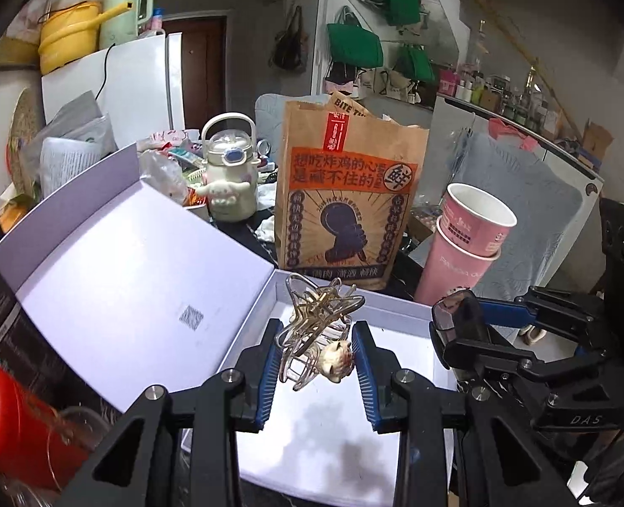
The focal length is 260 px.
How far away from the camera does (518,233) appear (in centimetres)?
61.3

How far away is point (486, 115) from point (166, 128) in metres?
1.598

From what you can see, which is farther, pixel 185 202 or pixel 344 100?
pixel 185 202

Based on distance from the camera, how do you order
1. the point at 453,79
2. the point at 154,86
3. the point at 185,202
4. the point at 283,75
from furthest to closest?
the point at 283,75, the point at 453,79, the point at 154,86, the point at 185,202

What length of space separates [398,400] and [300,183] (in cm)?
21.6

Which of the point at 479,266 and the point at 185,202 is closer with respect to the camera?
the point at 479,266

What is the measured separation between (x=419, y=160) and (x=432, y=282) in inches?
5.62

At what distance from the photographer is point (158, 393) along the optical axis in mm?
63

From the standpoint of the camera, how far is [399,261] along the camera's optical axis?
0.417 meters

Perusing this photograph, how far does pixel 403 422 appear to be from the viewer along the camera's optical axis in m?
0.062

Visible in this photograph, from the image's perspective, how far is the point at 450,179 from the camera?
141.7 centimetres

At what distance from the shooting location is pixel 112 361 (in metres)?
0.152

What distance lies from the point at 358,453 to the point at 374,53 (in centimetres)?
207.8

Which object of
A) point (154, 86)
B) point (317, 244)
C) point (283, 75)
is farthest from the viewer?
point (283, 75)

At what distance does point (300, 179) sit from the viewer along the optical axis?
0.244 metres

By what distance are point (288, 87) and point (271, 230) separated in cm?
208.3

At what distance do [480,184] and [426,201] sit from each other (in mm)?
994

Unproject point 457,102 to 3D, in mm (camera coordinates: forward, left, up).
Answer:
(1206, -895, 943)

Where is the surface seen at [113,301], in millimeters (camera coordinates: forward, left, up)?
(181, 182, -42)

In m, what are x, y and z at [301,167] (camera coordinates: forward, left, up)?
(0.235, 0.010, 0.082)

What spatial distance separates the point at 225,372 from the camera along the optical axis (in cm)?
7.8

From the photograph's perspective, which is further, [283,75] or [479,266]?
[283,75]

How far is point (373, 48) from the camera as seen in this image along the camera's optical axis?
1385 millimetres
